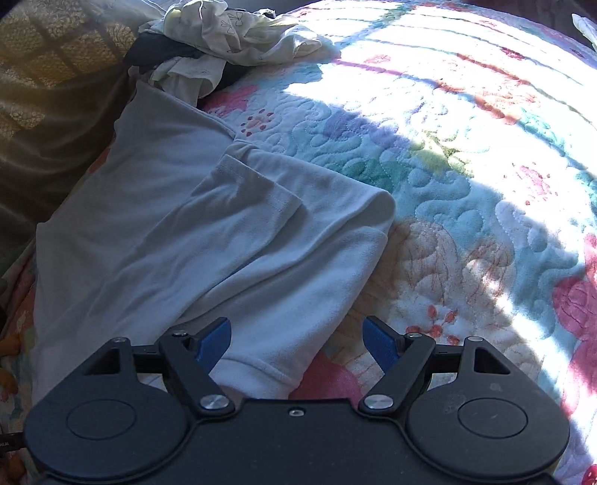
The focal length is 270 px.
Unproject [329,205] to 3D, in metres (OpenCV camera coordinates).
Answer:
(0.027, -0.043, 0.222)

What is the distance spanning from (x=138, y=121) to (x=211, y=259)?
0.432 meters

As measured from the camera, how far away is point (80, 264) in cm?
34.6

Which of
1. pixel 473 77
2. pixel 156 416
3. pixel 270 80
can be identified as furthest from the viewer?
pixel 270 80

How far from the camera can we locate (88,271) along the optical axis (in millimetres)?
327

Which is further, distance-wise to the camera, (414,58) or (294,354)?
(414,58)

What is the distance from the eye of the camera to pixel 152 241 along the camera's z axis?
0.935 ft

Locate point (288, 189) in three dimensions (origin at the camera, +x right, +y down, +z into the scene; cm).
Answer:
(-0.7, -6.3, 24.5)

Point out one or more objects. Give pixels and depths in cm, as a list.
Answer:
- garment [186, 231]: 27.5 cm
- bedspread [429, 261]: 18.7 cm

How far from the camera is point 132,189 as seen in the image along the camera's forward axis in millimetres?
382

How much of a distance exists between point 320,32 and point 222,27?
237 mm

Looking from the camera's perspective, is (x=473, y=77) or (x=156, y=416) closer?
(x=156, y=416)

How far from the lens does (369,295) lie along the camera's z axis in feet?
0.637

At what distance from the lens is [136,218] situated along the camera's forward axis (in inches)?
13.26

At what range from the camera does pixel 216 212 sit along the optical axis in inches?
10.36

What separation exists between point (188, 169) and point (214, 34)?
0.315 m

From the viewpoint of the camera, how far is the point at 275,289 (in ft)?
0.659

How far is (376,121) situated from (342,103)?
6.1 centimetres
